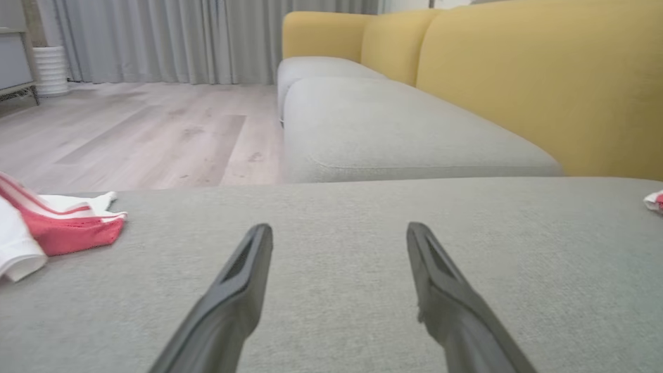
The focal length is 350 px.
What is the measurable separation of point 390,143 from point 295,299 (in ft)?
1.654

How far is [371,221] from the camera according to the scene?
0.341 meters

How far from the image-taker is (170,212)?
1.163 feet

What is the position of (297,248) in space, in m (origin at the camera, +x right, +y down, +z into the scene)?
(-0.029, 0.054, 0.293)

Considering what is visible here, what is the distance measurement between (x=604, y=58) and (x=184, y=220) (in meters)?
0.816

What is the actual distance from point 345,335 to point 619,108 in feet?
2.414

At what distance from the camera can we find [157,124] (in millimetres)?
2094

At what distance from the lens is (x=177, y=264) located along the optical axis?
0.891 ft

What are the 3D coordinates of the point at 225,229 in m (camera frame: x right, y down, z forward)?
(-0.099, 0.041, 0.322)

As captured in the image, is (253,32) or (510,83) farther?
(253,32)

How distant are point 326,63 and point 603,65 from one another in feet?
5.318

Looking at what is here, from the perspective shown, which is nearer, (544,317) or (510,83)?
(544,317)

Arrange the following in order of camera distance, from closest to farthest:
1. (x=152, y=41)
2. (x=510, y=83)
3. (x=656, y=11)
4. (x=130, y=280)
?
(x=130, y=280) < (x=656, y=11) < (x=510, y=83) < (x=152, y=41)

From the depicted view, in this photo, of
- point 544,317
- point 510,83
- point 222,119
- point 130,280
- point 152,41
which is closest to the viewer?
point 544,317

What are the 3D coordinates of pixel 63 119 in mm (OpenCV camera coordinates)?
(-1644, -410, 2116)

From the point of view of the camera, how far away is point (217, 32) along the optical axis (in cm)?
341.1

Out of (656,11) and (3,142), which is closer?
(656,11)

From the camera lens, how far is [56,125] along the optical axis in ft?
6.552

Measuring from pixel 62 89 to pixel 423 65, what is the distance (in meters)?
2.815

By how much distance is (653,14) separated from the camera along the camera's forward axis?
1.961ft

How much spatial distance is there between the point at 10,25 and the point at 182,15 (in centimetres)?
131.1

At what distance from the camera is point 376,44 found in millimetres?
2304

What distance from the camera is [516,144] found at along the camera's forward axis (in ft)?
2.449
